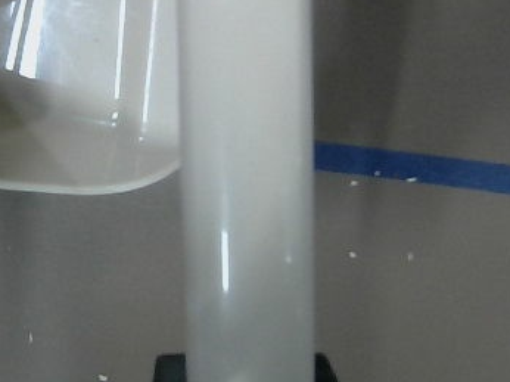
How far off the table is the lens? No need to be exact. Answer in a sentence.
The camera is at 8 in.
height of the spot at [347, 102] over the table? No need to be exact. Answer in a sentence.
Its height is 0 in.
